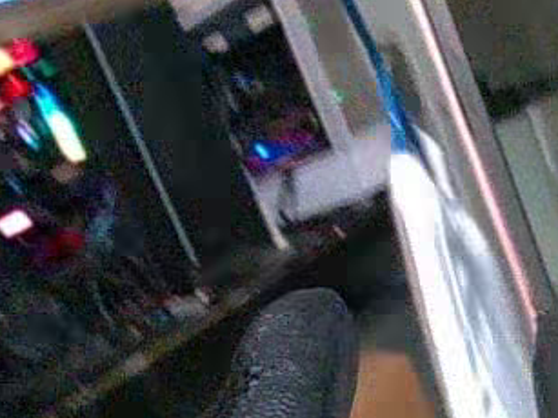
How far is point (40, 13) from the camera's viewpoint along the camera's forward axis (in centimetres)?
24.6

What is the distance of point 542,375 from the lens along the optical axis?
0.08 m

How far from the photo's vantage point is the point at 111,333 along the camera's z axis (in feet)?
3.31

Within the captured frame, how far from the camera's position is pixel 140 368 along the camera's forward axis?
2.972 feet
